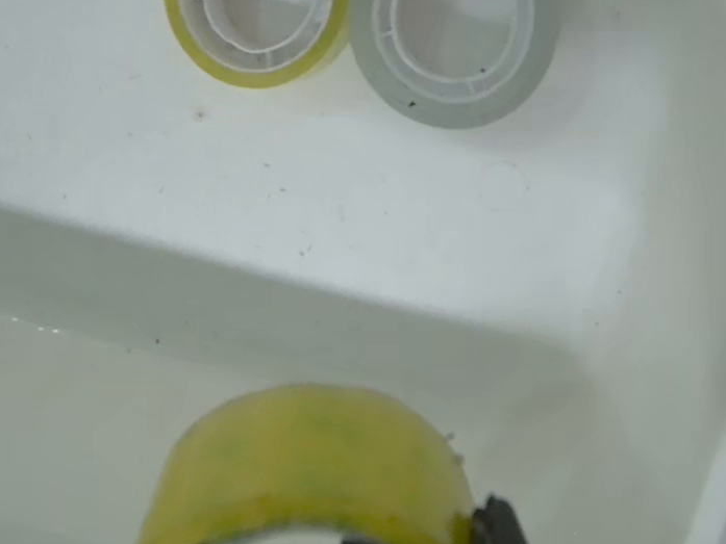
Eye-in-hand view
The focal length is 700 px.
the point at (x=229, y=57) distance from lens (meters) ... 0.157
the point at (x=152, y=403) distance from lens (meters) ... 0.202
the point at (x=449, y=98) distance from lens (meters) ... 0.150
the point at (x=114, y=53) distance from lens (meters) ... 0.178
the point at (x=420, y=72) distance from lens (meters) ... 0.151
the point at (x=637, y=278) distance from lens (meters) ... 0.175
